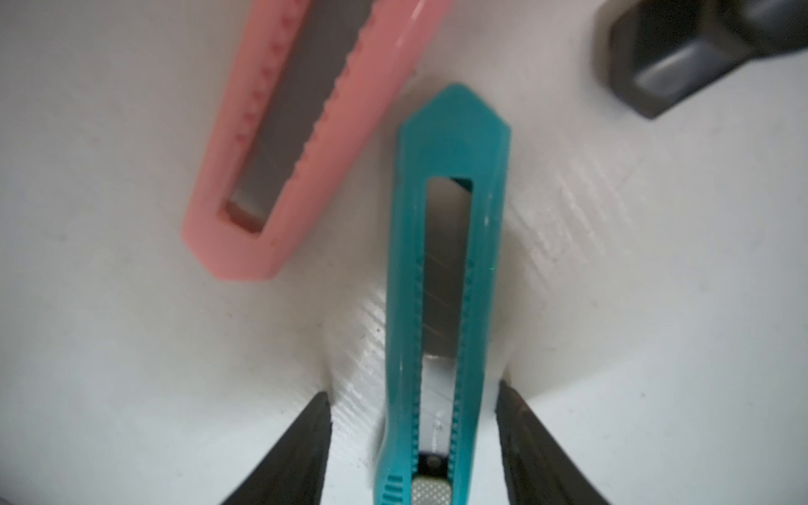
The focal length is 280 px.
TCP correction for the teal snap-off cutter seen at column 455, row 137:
11 mm right; 80 mm up.
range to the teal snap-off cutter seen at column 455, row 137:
64 mm.
